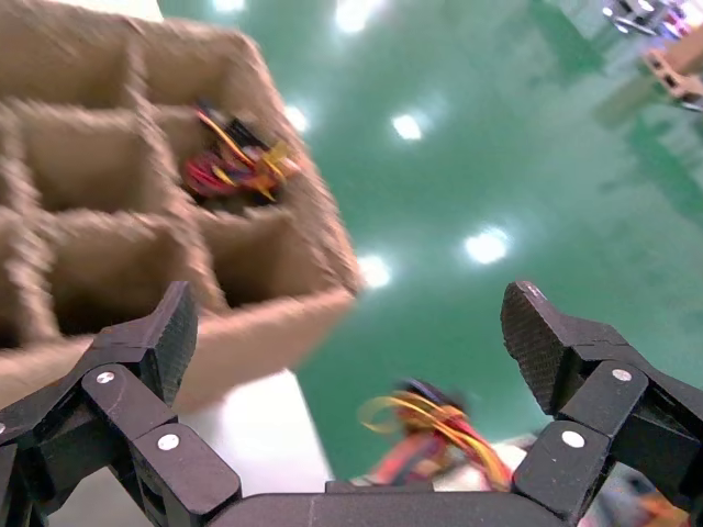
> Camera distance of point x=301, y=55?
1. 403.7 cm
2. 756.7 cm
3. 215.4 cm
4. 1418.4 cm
3
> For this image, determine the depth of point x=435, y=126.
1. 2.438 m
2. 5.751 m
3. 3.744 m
1
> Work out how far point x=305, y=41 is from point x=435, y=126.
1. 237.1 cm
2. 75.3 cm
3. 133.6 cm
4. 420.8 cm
2
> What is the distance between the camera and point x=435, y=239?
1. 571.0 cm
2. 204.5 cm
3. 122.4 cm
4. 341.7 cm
2
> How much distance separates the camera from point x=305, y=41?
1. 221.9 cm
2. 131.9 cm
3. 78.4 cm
1
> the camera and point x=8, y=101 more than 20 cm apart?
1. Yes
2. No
1
